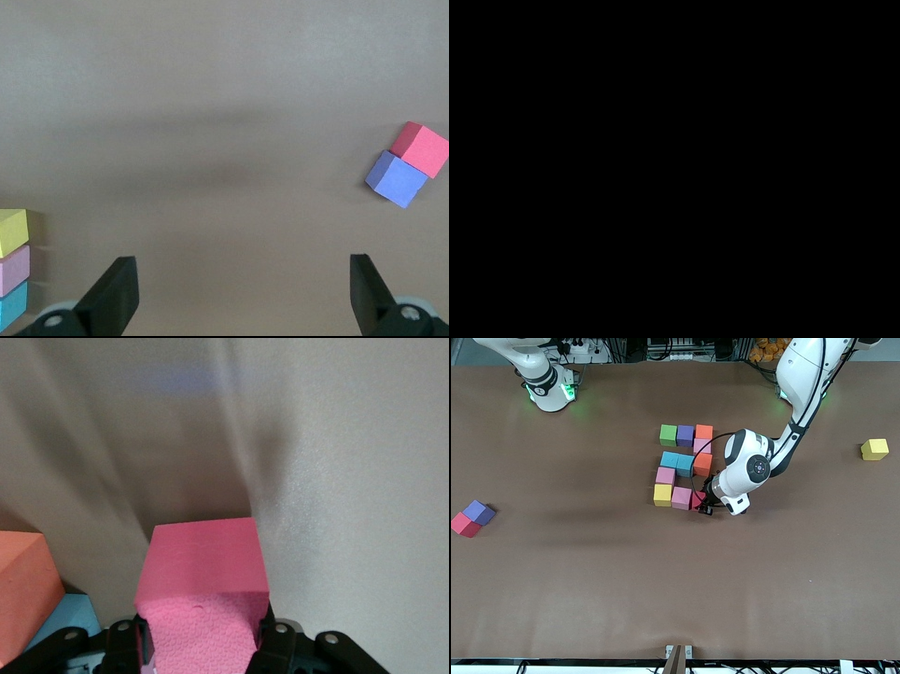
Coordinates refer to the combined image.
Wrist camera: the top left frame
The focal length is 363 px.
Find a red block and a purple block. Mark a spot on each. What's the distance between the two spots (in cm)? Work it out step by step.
Red block: at (427, 148), depth ≈ 53.6 cm
Purple block: at (397, 178), depth ≈ 54.0 cm
Difference across the image ≈ 6.2 cm
Depth difference = 54.0 − 53.6 = 0.4 cm
Straight-line distance = √(difference across the image² + depth difference²) = √(6.2² + 0.4²) = 6.2 cm
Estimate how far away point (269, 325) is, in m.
0.649
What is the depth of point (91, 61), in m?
0.596
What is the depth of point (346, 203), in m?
0.610
